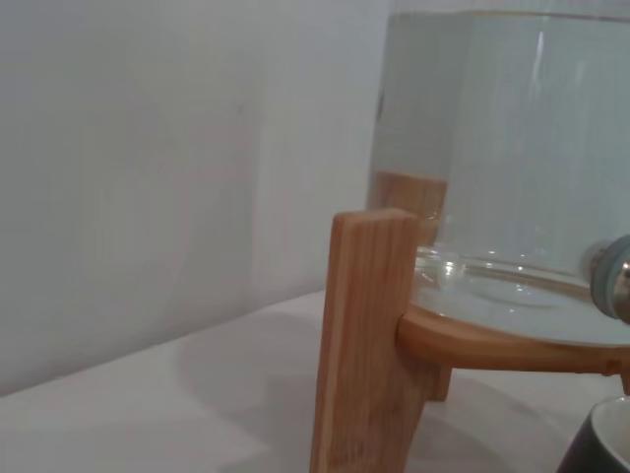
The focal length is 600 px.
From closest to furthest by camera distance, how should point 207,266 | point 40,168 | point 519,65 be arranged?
point 519,65 < point 40,168 < point 207,266

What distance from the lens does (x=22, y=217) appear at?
1.098ft

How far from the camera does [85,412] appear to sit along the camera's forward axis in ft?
1.102

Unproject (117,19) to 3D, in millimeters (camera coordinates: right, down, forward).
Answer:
(-108, -124, 342)

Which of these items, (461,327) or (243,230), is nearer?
(461,327)

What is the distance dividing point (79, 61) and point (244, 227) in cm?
17.8

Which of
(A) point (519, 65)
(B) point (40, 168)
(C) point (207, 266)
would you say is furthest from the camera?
(C) point (207, 266)

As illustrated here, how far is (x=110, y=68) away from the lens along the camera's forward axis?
1.142 feet

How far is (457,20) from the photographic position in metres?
0.225

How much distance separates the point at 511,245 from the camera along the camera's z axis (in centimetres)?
23.0

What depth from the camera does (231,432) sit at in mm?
330

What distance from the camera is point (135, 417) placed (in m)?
0.336

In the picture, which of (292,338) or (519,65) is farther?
(292,338)

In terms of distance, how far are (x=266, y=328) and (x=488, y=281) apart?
0.253 meters

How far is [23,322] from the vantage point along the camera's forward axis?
35.3 cm

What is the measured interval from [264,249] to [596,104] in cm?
31.9

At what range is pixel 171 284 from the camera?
16.85 inches

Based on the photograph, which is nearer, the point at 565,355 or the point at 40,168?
the point at 565,355

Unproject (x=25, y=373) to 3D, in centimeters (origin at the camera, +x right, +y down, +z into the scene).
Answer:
(-16.9, 8.0, 36.1)

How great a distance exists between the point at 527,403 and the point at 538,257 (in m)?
0.199

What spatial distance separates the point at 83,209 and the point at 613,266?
11.21 inches

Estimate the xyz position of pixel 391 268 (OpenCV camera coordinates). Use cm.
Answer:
(3.2, 1.1, 22.9)

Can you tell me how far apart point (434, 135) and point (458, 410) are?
20.2cm
